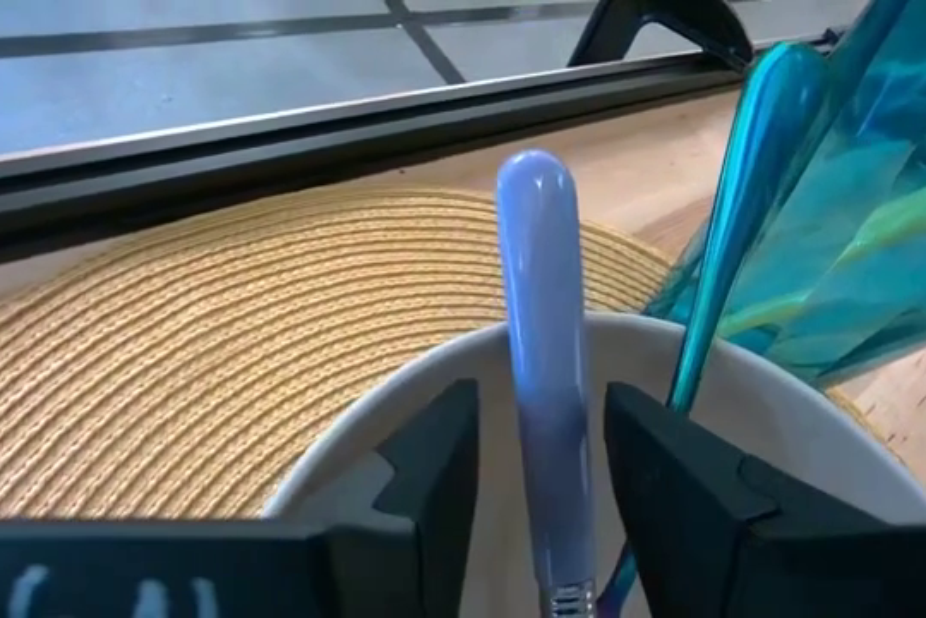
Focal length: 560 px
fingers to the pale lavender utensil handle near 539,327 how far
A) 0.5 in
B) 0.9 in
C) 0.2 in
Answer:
B)
